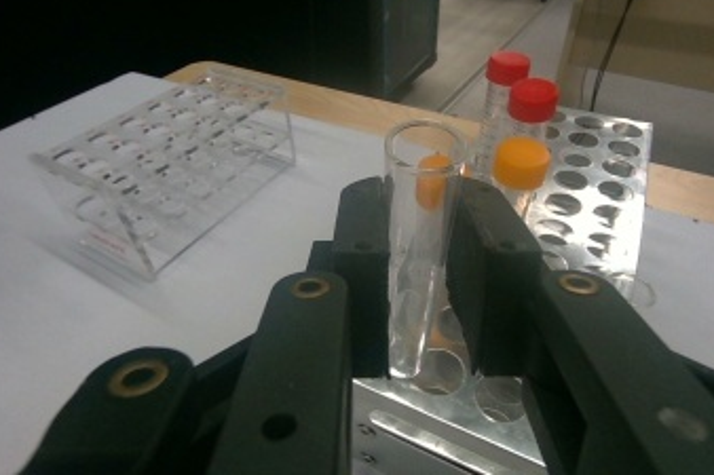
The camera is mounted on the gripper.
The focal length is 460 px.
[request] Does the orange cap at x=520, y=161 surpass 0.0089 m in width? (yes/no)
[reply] yes
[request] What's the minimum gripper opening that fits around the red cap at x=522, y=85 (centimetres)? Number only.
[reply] 2.1
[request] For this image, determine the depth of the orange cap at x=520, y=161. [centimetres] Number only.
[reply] 17.3
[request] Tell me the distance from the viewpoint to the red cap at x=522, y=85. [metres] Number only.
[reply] 0.203
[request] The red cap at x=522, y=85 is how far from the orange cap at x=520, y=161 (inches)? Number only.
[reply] 2.0
